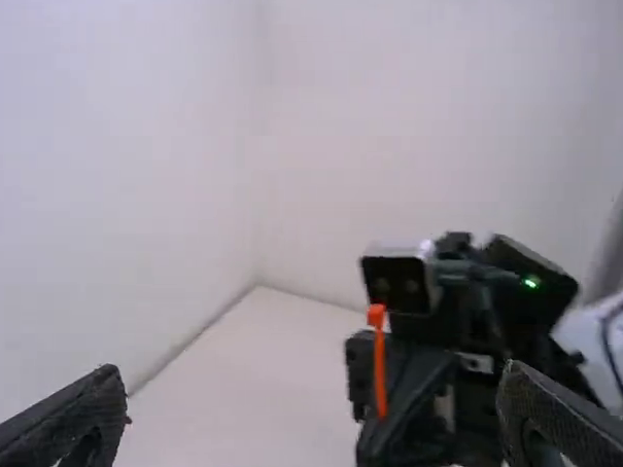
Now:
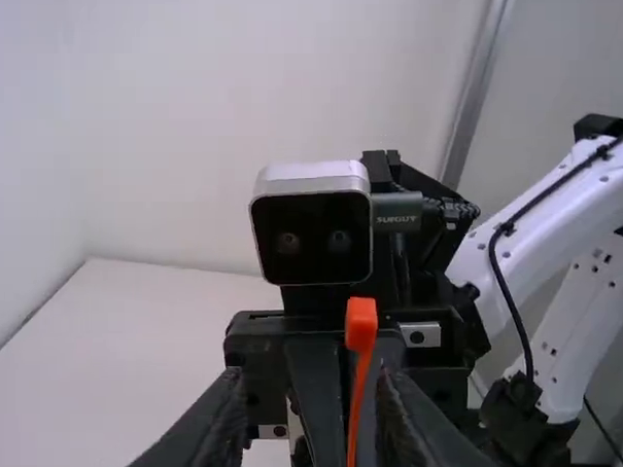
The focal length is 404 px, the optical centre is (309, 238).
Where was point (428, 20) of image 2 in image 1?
[583, 68]
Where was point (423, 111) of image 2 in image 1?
[574, 160]
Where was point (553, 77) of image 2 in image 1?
out of view
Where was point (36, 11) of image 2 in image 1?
[231, 86]
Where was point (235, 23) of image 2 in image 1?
[383, 84]
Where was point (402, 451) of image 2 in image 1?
on the gripper
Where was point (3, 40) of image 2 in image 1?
[207, 110]
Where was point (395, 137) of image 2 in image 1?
[541, 186]
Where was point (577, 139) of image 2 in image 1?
out of view
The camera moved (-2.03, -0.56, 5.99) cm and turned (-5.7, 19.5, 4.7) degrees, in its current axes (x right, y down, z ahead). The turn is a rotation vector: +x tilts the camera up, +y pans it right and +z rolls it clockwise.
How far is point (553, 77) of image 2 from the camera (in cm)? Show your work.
Same point in image 1: out of view, so can't triangulate
Depth ≈ 80.5 cm
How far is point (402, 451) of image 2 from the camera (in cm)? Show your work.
Same point in image 1: it moves with the camera, so can't triangulate
Depth ≈ 7.1 cm
